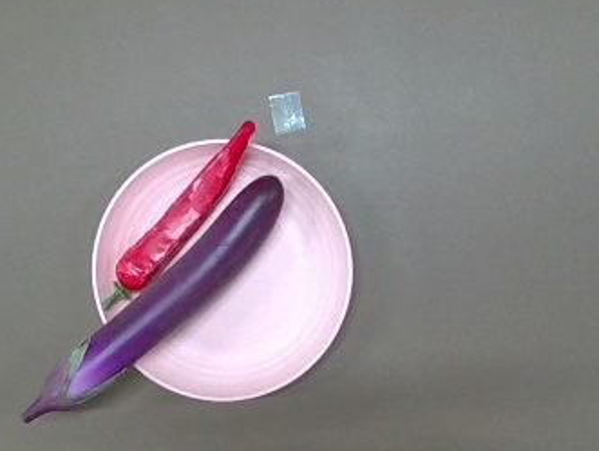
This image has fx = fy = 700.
Give the 3D distance separating the point at [189, 441] and the point at [133, 379]. Tell me briefly.
Answer: They're about 6.7 cm apart.
What's the range from the camera to the point at [116, 143]? Tell me briefly.
Answer: Looks like 55.7 cm.
How far off is the point at [413, 176] from whoever took this picture? Tell me briefly.
Answer: Somewhere near 54.8 cm.
What distance is the point at [189, 441] from the camera at? Tell me briefly.
Answer: About 55.0 cm from the camera.
